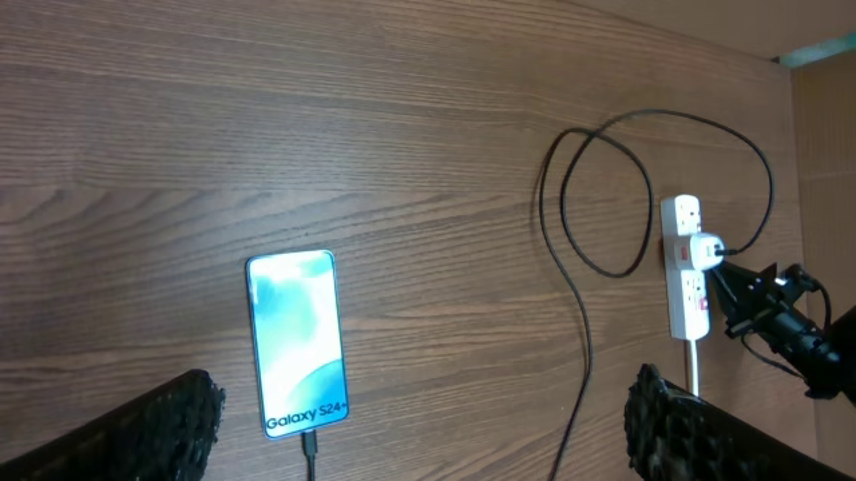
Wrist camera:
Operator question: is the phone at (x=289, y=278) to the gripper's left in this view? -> yes
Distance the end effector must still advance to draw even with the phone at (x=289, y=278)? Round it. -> roughly 0.26 meters
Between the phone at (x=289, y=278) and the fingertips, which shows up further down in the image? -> the fingertips
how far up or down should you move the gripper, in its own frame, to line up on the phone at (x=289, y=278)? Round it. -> 0.13 meters down
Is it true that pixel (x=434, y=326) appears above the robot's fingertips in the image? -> yes
